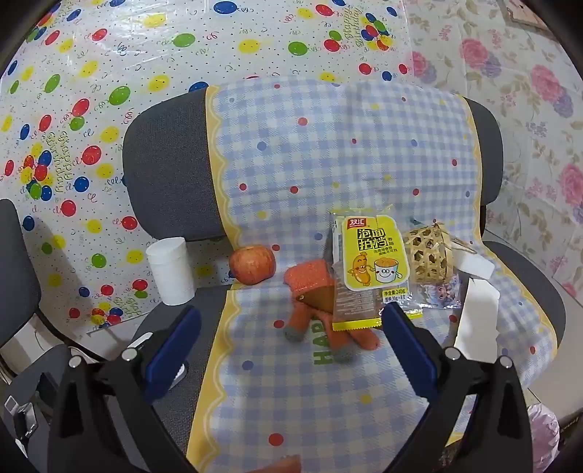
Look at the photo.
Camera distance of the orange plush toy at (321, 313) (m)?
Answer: 0.298 meters
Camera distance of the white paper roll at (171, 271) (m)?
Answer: 0.332 meters
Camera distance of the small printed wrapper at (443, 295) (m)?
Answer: 0.281 meters
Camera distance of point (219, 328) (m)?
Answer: 0.311 meters
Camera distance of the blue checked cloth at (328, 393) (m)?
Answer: 0.207 meters
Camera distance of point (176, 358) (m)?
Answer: 0.076 meters
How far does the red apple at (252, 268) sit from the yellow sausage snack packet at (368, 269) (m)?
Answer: 0.192 meters
